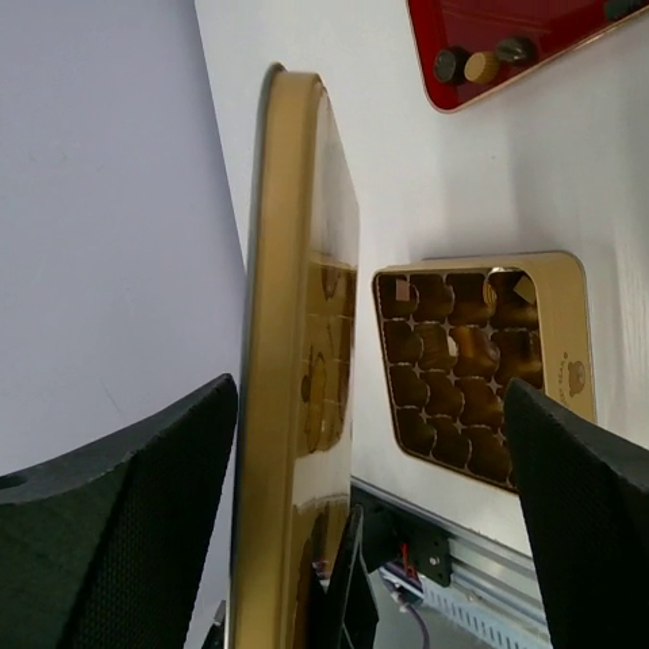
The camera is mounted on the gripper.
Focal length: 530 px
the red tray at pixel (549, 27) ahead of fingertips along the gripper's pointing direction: 30.0 cm
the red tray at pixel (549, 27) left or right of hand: Right
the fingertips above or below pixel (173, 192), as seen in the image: Below
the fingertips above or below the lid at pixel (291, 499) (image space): Above
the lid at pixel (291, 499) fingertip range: 3.8 cm
